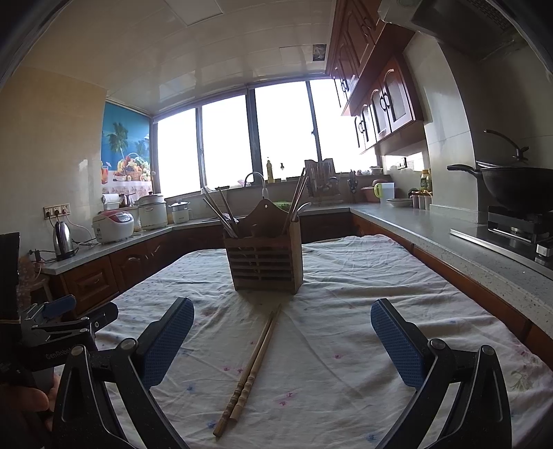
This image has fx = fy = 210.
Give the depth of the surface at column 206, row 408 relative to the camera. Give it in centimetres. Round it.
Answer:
about 14 centimetres
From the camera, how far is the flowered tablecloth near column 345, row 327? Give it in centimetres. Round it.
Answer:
about 25 centimetres
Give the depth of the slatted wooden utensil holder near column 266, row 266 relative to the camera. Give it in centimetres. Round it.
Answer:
about 38 centimetres
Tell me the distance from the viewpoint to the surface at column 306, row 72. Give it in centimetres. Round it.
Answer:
about 166 centimetres
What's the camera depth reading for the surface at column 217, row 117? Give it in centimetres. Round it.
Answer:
about 190 centimetres
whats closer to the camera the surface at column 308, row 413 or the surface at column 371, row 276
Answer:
the surface at column 308, row 413
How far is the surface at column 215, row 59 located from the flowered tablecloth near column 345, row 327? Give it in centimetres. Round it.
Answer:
about 198 centimetres
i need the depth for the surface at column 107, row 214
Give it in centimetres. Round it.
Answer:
about 100 centimetres
